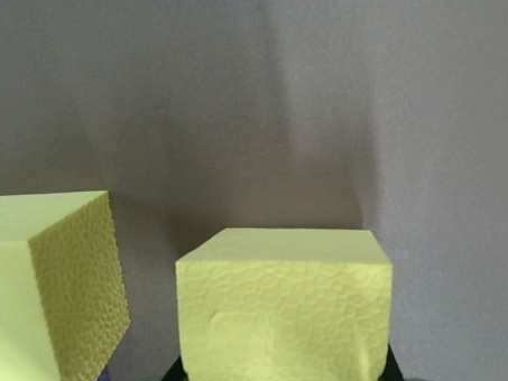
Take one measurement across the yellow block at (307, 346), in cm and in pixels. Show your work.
Real size ≈ 6.0 cm
Opposite edges: (181, 345), (386, 348)
Apparent size = √((386 − 181)² + (348 − 345)²) = 205 px
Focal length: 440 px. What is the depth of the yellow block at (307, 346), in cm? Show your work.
Depth = focal length × real size / apparent size = 440 × 6.0 / 205 = 12.9 cm
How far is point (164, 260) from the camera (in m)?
0.182
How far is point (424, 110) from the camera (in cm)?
17.5
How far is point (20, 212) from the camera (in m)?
0.145
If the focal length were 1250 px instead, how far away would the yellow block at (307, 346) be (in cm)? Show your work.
Depth = focal length × real size / apparent size = 1250 × 6.0 / 205 = 36.6 cm
